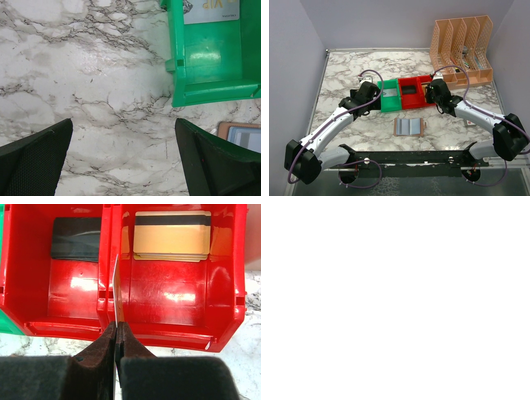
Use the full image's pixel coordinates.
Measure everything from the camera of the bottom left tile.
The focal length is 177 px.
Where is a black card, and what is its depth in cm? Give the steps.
Location: (76, 238)
Edge pixels: (74, 259), (77, 217)
Apparent size = √((77 − 74)² + (259 − 217)²) = 42 px
True size ≈ 5.9 cm
Distance from the camera = focal length × true size ÷ apparent size = 177 × 5.9 ÷ 42 = 24.9 cm
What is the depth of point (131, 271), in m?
0.241
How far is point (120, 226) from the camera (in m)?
0.171
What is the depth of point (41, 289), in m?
0.244
